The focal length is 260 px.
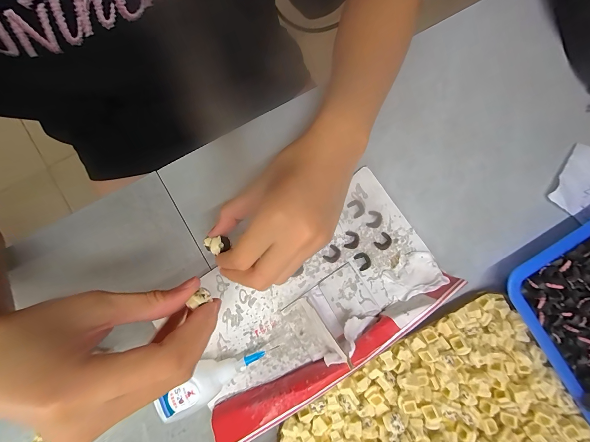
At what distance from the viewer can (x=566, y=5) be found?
282 millimetres

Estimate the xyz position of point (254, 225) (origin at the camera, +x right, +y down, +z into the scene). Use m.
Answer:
(-0.025, 0.003, 0.164)

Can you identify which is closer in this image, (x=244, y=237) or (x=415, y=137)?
(x=244, y=237)

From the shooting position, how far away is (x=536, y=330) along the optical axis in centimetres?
22.1

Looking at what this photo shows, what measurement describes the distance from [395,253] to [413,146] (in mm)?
111

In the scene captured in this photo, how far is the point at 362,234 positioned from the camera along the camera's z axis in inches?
9.82

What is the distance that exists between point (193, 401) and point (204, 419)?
36 millimetres

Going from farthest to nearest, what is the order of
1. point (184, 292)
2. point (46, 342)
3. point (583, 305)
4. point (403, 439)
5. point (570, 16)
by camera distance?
point (570, 16) > point (583, 305) > point (403, 439) > point (184, 292) > point (46, 342)

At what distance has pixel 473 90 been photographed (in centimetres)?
27.7

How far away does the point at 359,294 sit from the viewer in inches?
9.29

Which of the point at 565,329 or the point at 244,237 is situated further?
the point at 565,329

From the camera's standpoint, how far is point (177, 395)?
0.20 m

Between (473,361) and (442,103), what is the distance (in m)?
0.25

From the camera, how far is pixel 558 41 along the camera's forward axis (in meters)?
0.28

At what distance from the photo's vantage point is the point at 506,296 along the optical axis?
0.23 metres

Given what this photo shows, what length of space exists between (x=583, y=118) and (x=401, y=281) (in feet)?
0.89

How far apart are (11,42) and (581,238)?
19.56 inches

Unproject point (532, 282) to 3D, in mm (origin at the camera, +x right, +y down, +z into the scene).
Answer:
(206, 53, 227)

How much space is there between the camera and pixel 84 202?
40.08 inches

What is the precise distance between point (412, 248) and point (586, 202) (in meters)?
0.18

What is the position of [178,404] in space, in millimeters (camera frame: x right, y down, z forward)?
(-91, 143, 204)

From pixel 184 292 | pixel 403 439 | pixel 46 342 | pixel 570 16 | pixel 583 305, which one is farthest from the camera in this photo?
pixel 570 16
